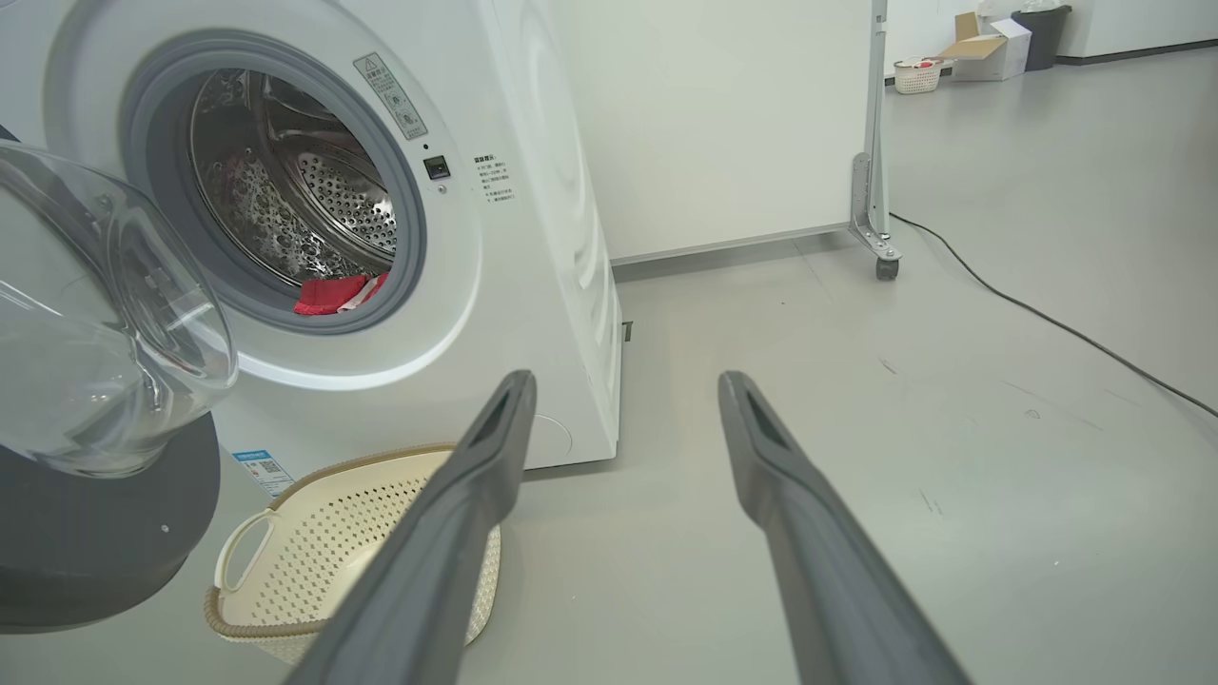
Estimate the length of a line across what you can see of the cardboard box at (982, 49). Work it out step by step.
Physical size ≈ 32.3 cm
Opposite edges: (954, 44), (1026, 57)
Size in pixels = √((1026 - 954)² + (57 - 44)²) = 73 px
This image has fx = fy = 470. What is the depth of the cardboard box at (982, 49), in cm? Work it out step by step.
Distance = focal length × physical size / size in pixels = 470 × 32.3 / 73 = 208.0 cm
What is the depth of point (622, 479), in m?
0.637
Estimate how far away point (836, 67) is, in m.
0.847
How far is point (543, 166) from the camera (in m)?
0.481
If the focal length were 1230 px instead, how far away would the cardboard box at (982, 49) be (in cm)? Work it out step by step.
Distance = focal length × physical size / size in pixels = 1230 × 32.3 / 73 = 544.2 cm
